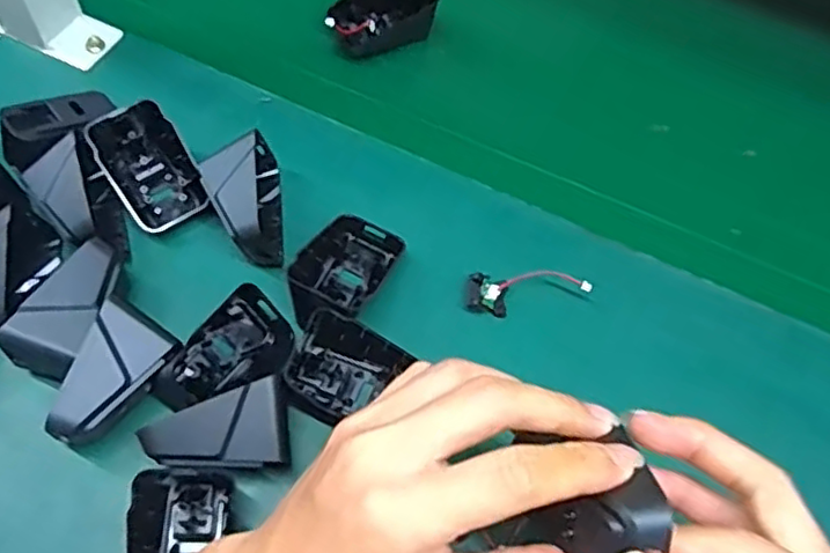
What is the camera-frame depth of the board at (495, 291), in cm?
40.8
